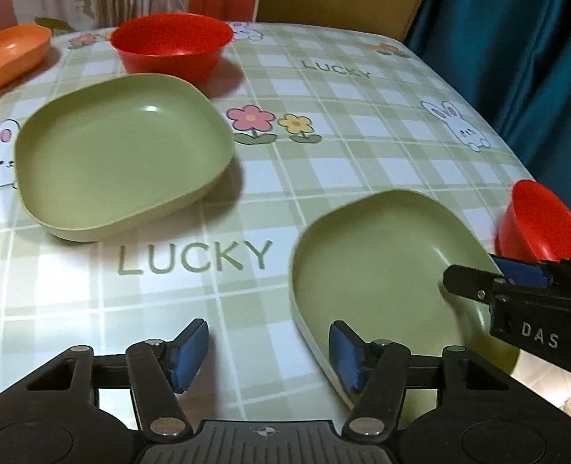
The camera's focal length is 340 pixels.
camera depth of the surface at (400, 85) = 368 mm
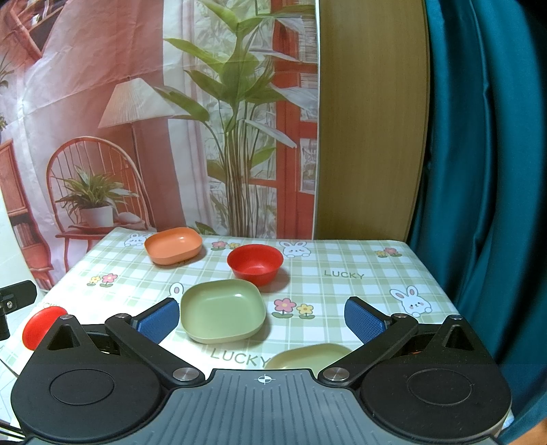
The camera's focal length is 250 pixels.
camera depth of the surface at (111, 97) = 539 mm
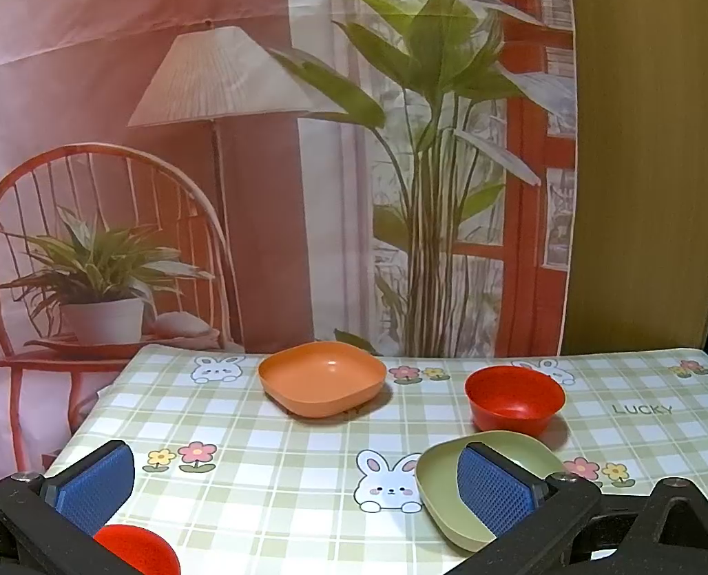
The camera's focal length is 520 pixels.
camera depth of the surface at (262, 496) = 443 mm
